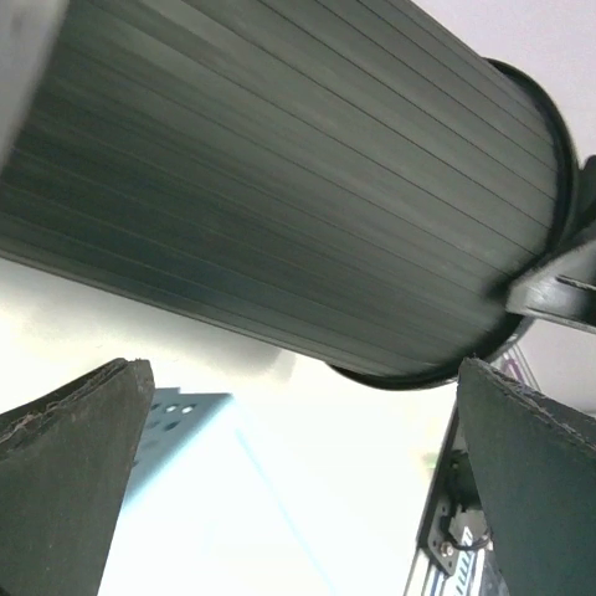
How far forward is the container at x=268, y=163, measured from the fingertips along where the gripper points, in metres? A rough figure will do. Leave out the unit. 0.09
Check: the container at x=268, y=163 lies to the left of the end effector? Yep.
